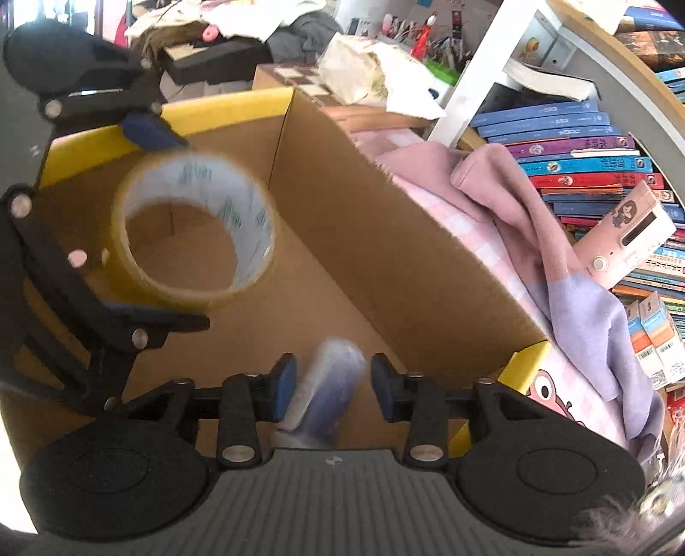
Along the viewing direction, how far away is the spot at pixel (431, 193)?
38.4 centimeters
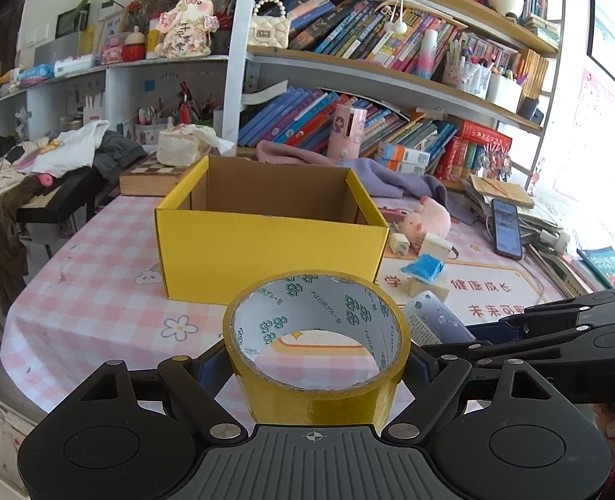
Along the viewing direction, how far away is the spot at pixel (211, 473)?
4.4 centimeters
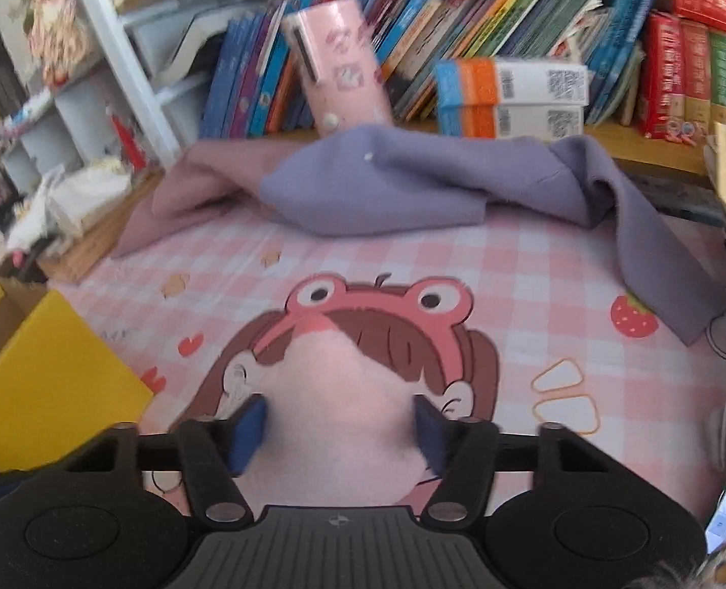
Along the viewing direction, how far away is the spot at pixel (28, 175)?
99.9 centimeters
